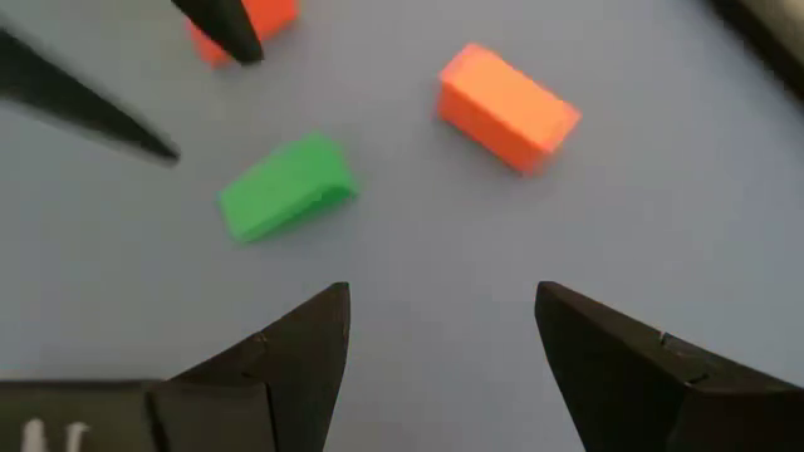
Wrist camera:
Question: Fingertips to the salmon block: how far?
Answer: Approximately 120 millimetres.

